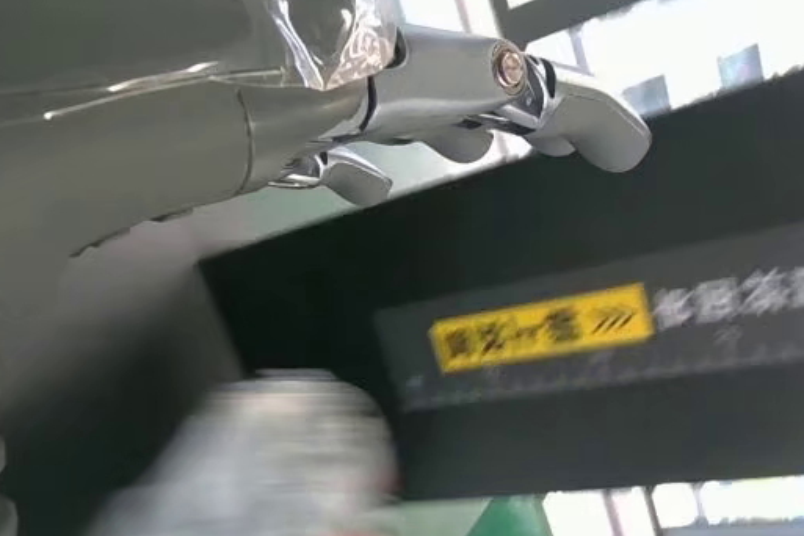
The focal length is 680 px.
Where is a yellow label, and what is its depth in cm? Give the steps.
Location: (591, 322)
Endpoints: (536, 303), (546, 357)
Apparent span = √((546 − 536)² + (357 − 303)²) = 55 px
Physical span ≈ 2.0 cm
Depth = focal length × physical span ÷ apparent span = 680 × 2.0 ÷ 55 = 24.7 cm
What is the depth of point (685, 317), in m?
0.212
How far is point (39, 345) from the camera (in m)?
0.229
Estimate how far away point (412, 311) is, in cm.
25.4
